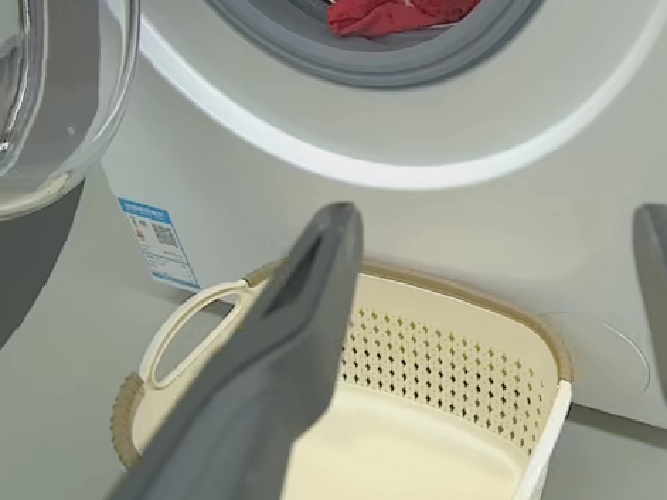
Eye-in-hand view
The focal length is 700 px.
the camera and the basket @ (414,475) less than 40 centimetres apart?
no
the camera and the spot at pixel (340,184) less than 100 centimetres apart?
yes
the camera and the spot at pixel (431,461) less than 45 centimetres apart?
no
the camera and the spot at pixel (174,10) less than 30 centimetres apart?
no
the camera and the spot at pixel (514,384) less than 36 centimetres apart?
no
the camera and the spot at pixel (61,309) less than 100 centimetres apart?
yes
